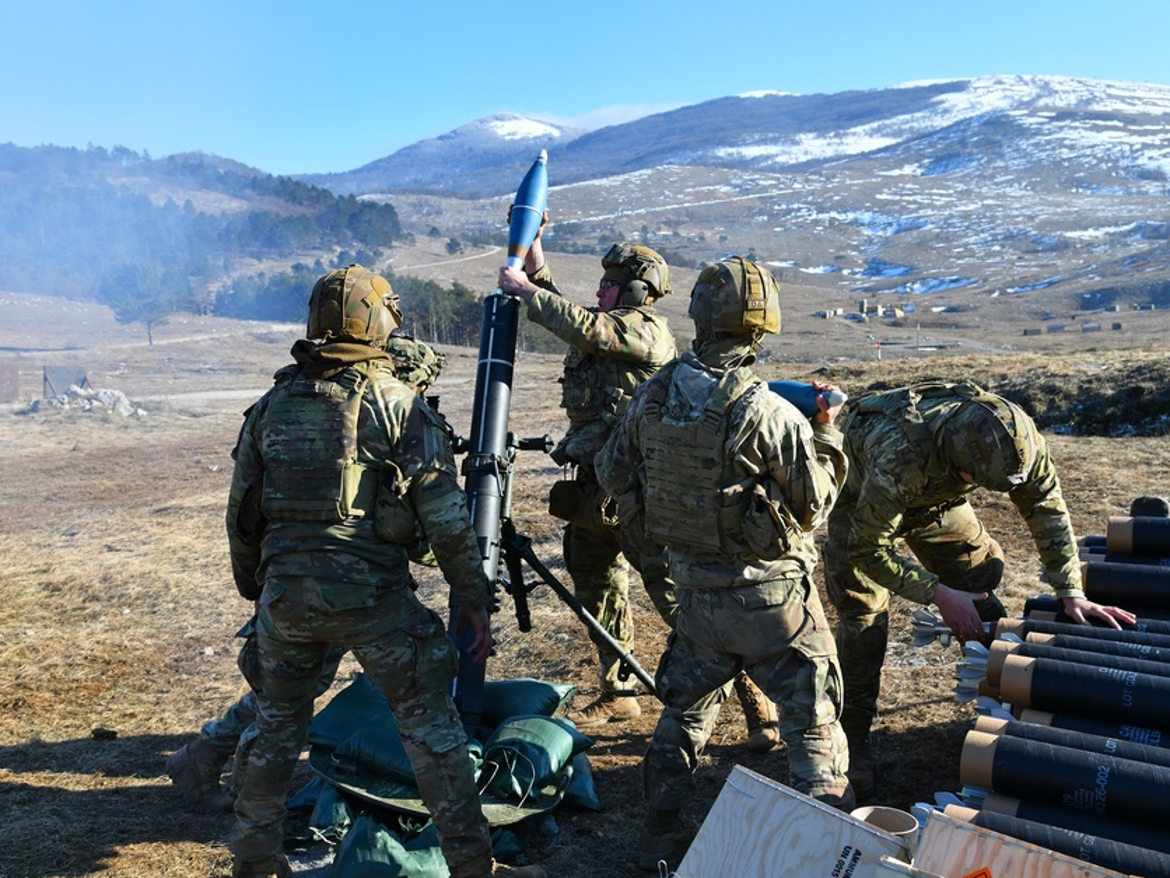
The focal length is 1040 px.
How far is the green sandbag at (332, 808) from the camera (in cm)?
472.7
